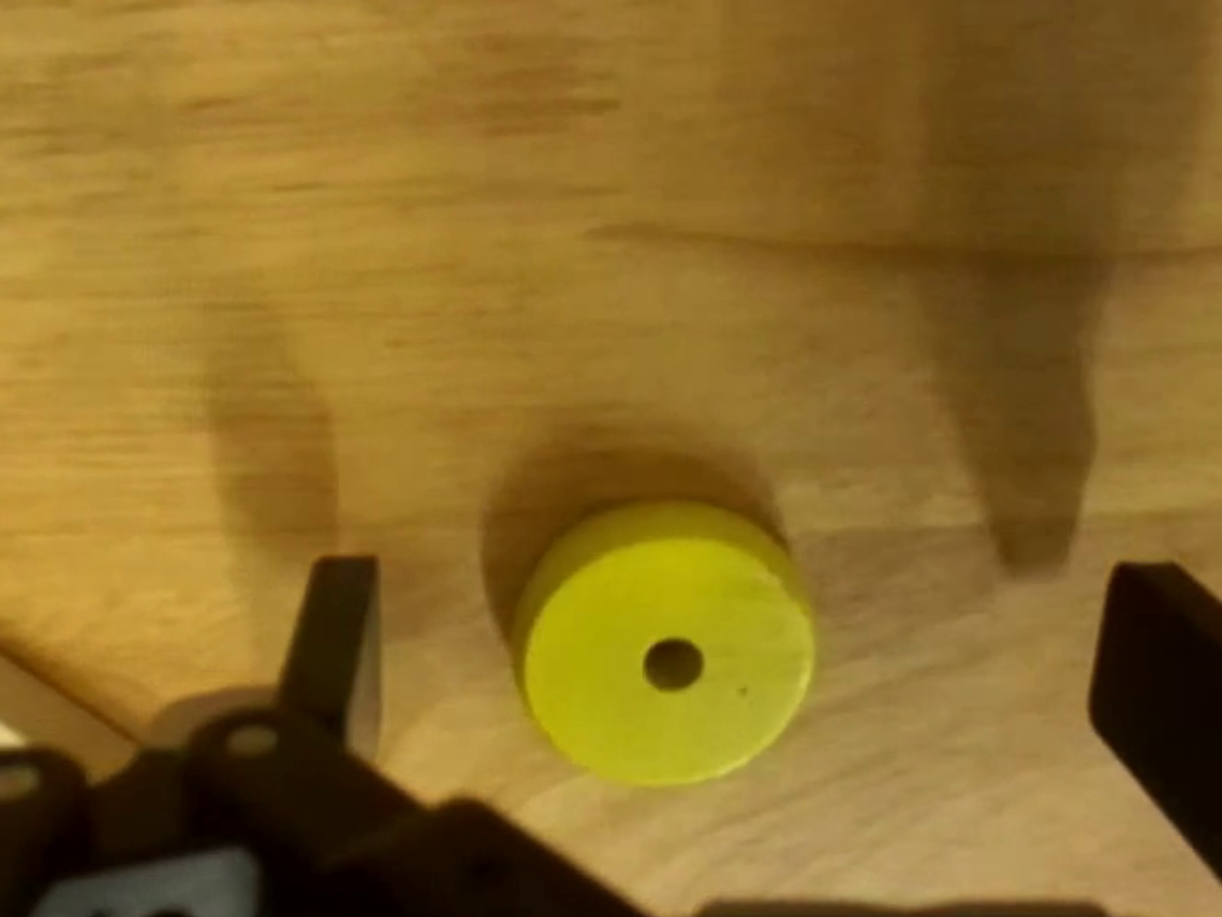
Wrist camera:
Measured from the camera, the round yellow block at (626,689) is 0.16 m away.
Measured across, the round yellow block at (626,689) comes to 0.04 m.
